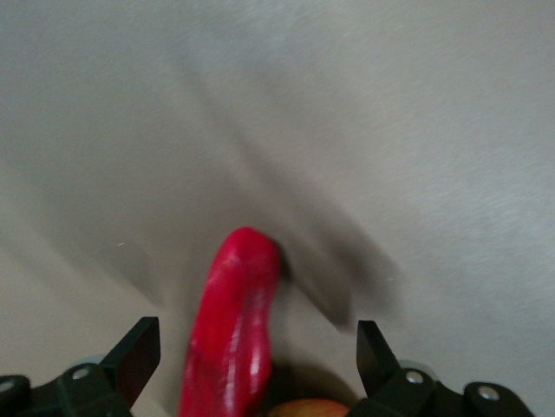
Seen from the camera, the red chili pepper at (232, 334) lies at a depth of 133 millimeters.
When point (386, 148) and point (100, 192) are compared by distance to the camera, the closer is point (386, 148).
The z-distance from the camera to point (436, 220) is 135 millimeters.
